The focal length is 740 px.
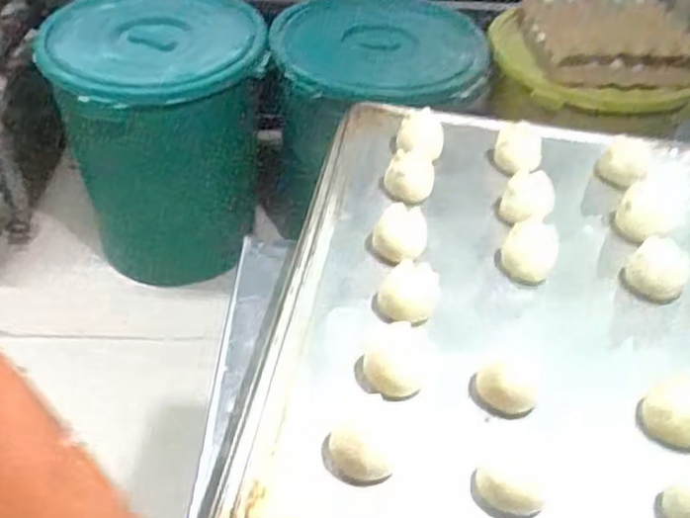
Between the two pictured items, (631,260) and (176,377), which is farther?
(176,377)

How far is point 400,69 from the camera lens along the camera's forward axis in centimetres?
143.0

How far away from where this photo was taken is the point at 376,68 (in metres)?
1.417

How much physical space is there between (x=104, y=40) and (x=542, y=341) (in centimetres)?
127.9

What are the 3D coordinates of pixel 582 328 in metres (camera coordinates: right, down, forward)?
(0.166, 0.049, 0.513)

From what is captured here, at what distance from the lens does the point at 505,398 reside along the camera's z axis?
17.53 inches

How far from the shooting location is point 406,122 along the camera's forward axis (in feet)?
2.076

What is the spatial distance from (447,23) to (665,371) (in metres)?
1.138

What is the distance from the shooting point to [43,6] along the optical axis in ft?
5.396

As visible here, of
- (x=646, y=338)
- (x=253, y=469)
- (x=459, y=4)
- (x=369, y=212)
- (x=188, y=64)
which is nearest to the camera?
(x=253, y=469)

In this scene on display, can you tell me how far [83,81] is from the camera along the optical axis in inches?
52.33

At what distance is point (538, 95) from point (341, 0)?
0.447m

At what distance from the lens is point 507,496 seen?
396mm

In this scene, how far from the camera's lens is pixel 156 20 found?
1483 mm

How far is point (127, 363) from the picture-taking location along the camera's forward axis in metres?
1.503

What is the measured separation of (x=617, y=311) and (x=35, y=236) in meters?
1.492

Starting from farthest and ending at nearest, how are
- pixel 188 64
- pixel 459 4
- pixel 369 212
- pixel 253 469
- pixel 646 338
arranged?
pixel 459 4
pixel 188 64
pixel 369 212
pixel 646 338
pixel 253 469

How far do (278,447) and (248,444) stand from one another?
0.021 meters

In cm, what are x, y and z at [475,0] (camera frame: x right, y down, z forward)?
(28.8, -56.9, 162.1)

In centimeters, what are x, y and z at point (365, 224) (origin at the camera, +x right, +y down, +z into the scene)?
(1.6, -2.7, 57.3)

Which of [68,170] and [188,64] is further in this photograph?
[68,170]

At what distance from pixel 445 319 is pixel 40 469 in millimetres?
295

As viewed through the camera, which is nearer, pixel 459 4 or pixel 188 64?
pixel 188 64
